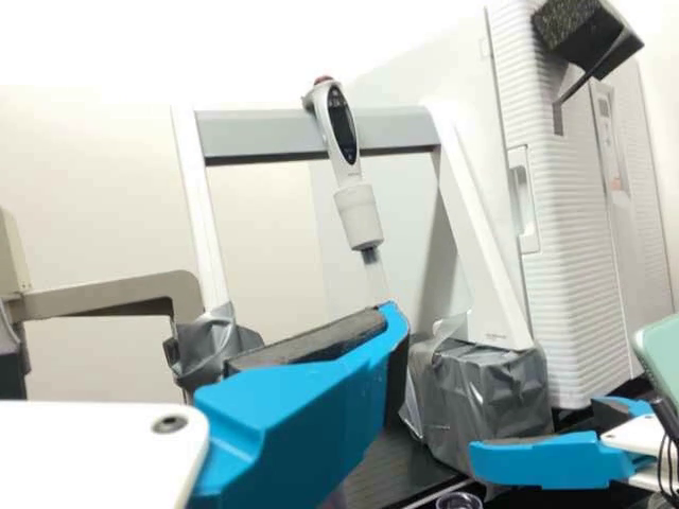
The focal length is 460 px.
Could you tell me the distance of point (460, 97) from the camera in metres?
0.525

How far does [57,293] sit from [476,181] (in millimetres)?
413

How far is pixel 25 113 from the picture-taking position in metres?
0.610

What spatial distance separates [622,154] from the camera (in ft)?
1.973

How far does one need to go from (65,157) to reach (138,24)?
0.219 meters

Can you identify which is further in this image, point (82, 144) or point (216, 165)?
point (82, 144)

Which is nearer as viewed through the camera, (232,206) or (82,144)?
(82,144)

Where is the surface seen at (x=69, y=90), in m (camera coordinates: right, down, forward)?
(-0.364, -0.222, 0.632)

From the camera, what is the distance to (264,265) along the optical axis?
2.416ft

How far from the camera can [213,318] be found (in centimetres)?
36.2

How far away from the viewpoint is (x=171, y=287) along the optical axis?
0.362 m

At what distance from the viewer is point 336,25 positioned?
0.787 metres

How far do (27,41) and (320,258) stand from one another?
501 millimetres

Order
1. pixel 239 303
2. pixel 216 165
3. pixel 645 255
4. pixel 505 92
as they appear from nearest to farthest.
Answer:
pixel 216 165 < pixel 505 92 < pixel 645 255 < pixel 239 303

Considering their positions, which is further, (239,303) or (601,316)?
(239,303)

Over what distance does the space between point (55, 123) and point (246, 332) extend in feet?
1.532

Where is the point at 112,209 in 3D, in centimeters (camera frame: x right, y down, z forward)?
(-31.2, -6.3, 64.4)

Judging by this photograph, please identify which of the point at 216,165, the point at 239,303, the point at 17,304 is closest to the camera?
the point at 17,304

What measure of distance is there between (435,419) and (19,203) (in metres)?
0.575

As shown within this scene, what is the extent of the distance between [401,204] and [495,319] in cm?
21.2

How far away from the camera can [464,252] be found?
19.54 inches

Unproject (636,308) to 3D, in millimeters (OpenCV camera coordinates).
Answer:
(359, 64, 567)

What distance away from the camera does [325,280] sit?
30.07 inches
